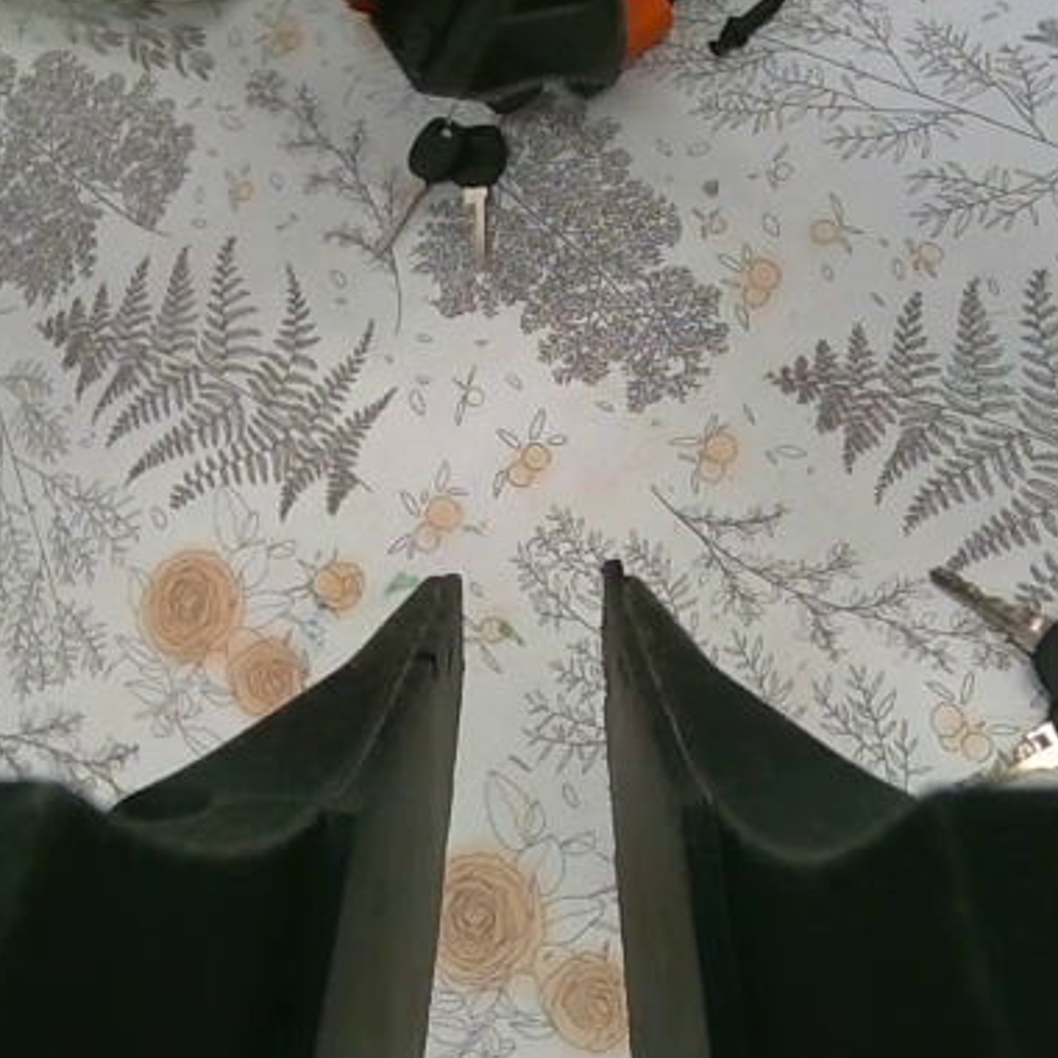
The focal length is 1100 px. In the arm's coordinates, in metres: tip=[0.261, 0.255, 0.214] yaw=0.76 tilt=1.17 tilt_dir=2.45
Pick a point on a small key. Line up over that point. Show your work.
Small key: pixel (480, 168)
Spot straight below the gripper: (712, 697)
Error right in the picture: about -0.074 m
Error up in the picture: about 0.186 m
Picture right, in the arm's axes = (cos(yaw), sin(yaw)) = (cos(0.76), sin(0.76)) = (0.725, 0.689)
Picture up, in the arm's axes = (-sin(yaw), cos(yaw)) = (-0.689, 0.725)
Move = error right * picture right + error up * picture up = -0.074 * (0.725, 0.689) + 0.186 * (-0.689, 0.725) = (-0.182, 0.084) m
Target = tip + move = (0.261, 0.255) + (-0.182, 0.084) = (0.079, 0.339) m
Length of the move = sqrt((-0.182)^2 + 0.084^2) = 0.200 m
Lined up before the move (within 0.02 m)? 0.200 >= 0.02, so no
